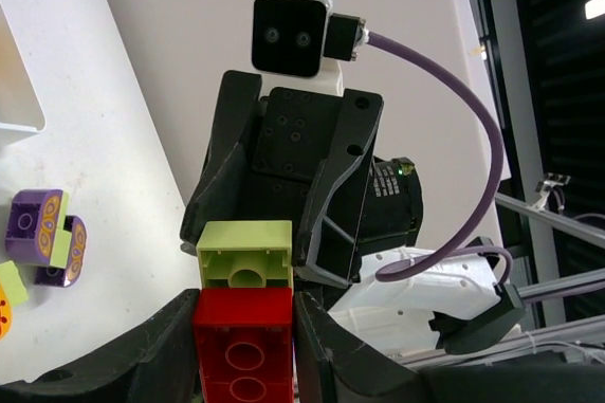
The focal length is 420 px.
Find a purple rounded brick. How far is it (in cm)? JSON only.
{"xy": [35, 209], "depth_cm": 32.7}
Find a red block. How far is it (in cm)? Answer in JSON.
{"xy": [241, 324], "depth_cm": 12.8}
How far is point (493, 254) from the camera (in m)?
0.452
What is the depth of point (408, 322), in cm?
48.4
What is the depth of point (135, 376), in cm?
7.5
